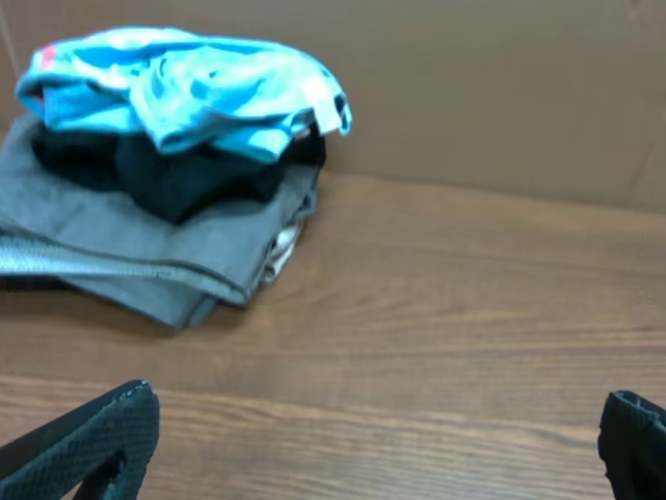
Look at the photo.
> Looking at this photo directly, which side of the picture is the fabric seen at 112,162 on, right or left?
Left.
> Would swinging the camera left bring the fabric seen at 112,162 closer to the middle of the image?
Yes.
